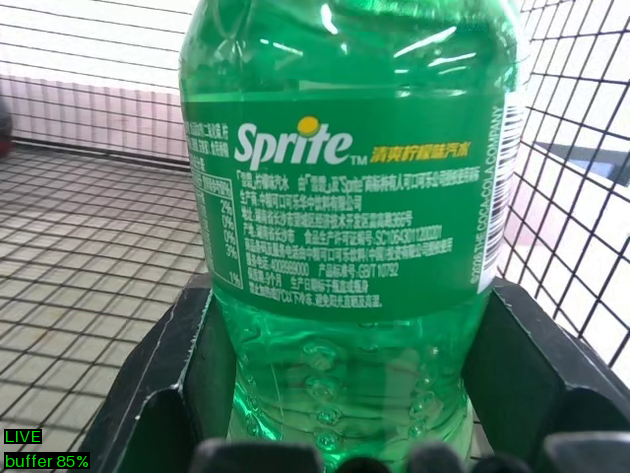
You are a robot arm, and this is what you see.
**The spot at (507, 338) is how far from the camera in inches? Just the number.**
2.8

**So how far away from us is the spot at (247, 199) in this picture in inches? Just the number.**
2.4

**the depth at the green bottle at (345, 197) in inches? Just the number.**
2.2

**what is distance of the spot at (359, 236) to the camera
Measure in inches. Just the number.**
2.3

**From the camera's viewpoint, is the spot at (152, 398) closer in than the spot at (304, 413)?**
Yes

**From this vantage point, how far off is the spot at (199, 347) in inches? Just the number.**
2.6

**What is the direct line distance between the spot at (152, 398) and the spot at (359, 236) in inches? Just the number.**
1.6

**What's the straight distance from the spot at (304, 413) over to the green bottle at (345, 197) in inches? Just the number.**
1.9

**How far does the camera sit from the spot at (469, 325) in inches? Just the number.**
2.9

